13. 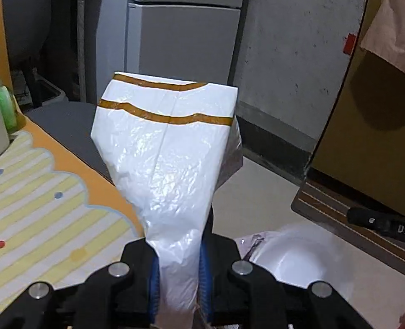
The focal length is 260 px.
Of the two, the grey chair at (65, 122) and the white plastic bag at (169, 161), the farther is the grey chair.
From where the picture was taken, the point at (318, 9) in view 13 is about 741 mm away.
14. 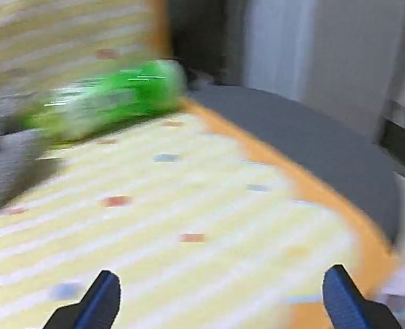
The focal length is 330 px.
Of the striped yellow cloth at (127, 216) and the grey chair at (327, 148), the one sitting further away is the grey chair.
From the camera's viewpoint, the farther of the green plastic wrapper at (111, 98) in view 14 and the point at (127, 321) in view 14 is the green plastic wrapper at (111, 98) in view 14.
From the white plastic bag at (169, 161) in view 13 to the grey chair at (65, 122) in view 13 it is 291 mm.
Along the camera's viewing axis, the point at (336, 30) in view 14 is 598 mm out.
